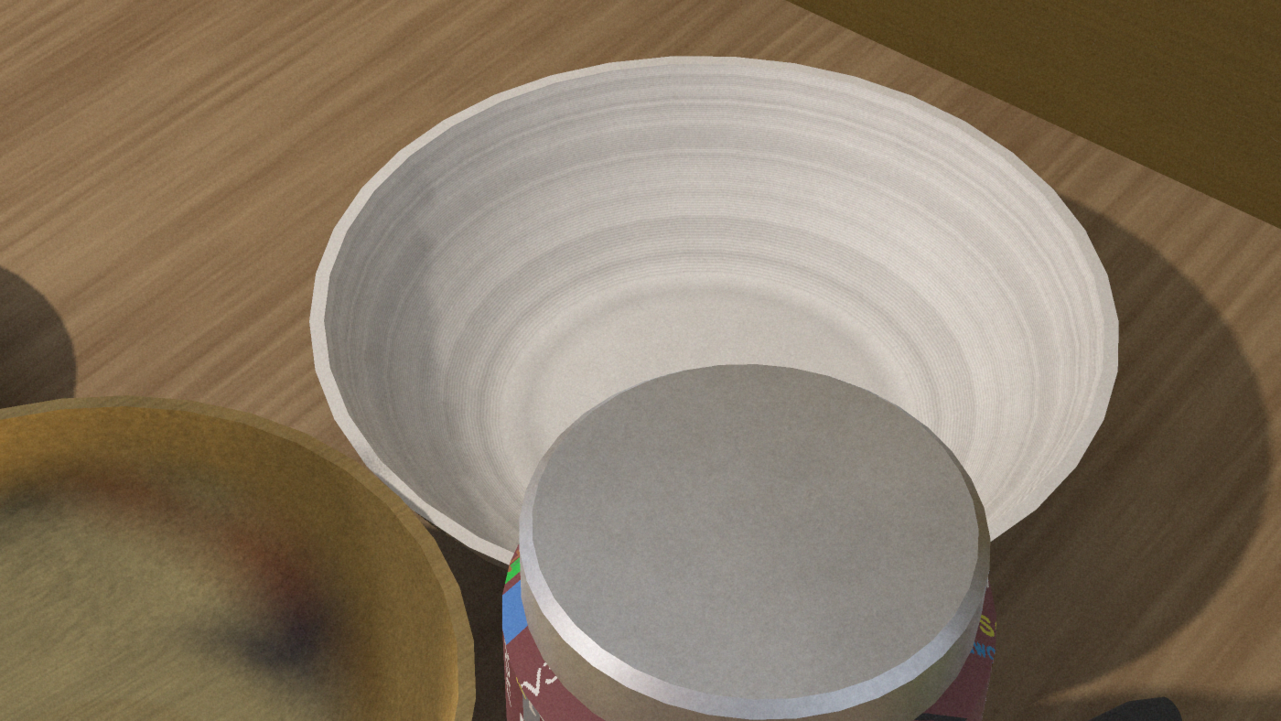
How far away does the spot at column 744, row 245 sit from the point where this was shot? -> 53.4 centimetres
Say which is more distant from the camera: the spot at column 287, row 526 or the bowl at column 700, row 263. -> The bowl at column 700, row 263
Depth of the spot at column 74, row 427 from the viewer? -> 44.5 centimetres
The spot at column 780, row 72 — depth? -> 53.3 centimetres
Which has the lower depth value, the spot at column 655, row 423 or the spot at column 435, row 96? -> The spot at column 655, row 423
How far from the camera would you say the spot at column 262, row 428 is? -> 44.0 centimetres
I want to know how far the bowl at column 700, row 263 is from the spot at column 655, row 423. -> 18.2 centimetres
